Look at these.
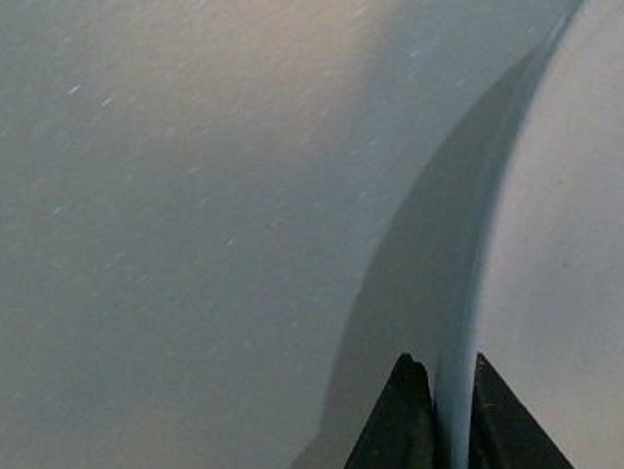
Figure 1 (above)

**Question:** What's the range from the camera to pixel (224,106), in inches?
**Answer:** 4.1 in

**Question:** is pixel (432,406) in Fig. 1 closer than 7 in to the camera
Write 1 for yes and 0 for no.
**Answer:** 1

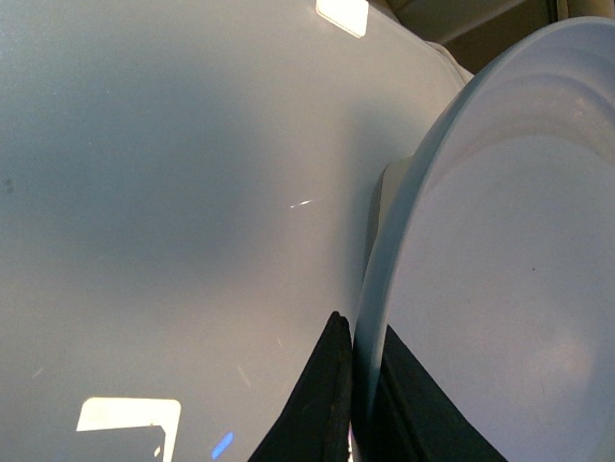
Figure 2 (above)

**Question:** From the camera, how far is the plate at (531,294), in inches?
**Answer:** 5.7 in

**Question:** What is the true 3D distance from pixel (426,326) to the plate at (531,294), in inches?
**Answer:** 1.9 in

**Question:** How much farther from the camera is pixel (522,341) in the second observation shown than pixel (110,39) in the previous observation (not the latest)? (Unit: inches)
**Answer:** 1.6 in

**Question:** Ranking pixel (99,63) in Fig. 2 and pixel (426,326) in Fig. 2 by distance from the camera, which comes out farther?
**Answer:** pixel (99,63) in Fig. 2

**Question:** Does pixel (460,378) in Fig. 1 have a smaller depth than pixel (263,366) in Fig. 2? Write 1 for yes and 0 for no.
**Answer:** 1

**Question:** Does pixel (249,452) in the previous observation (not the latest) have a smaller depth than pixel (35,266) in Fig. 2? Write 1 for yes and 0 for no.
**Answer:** 1

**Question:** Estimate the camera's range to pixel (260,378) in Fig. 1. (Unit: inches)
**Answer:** 4.2 in

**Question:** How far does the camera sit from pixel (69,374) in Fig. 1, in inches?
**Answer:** 3.9 in

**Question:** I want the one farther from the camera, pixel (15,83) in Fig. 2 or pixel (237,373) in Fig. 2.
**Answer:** pixel (237,373) in Fig. 2

